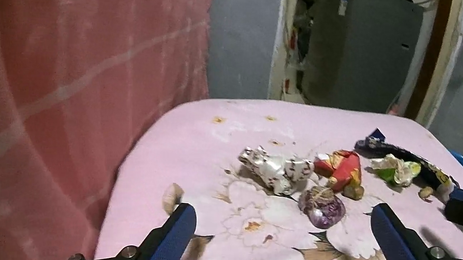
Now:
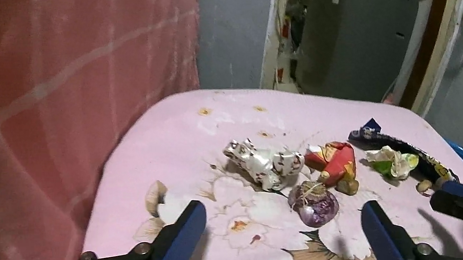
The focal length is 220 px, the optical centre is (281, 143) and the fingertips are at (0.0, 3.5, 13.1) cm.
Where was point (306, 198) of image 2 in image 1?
[316, 201]
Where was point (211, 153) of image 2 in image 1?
[225, 159]
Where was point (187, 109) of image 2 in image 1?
[201, 117]
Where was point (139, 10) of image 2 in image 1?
[156, 20]
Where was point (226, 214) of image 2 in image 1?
[240, 215]
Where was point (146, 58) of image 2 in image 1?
[160, 66]
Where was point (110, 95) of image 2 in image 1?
[127, 101]
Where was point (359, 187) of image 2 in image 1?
[364, 192]
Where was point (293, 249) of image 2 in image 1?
[303, 248]
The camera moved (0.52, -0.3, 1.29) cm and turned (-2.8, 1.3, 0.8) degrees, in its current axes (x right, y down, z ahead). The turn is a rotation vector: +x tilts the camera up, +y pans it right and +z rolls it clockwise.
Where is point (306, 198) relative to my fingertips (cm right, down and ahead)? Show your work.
In image 1: (316, 201)
Lens distortion: small
Without the rotation = (316, 201) rotated by (2.8, -1.3, -0.8) degrees = (311, 189)
Shift in y = 189 - 198 = -9 px, too small to triangulate
Depth ≈ 15.6 cm
Right of the camera = (x - centre x) * depth / focal length = (306 - 281) * 15.6 / 220 = 1.8 cm
Down from the camera = (y - centre y) * depth / focal length = (198 - 143) * 15.6 / 220 = 3.9 cm
Offset = (right, down, depth) - fingertips = (1.8, 3.9, 15.6) - (0.0, 3.5, 13.1) = (1.8, 0.4, 2.5) cm
Between the fingers? no
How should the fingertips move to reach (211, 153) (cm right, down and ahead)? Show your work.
In image 1: (225, 159)
Lens distortion: small
Without the rotation = (225, 159) rotated by (2.8, -1.3, -0.8) degrees = (220, 149)
Shift in x = 220 - 211 = 9 px, too small to triangulate
Depth ≈ 19.4 cm
Right of the camera ≈ -6.4 cm
Down from the camera ≈ 0.9 cm
Offset = (right, down, depth) - fingertips = (-6.4, 0.9, 19.4) - (0.0, 3.5, 13.1) = (-6.4, -2.6, 6.3) cm
Between the fingers? no
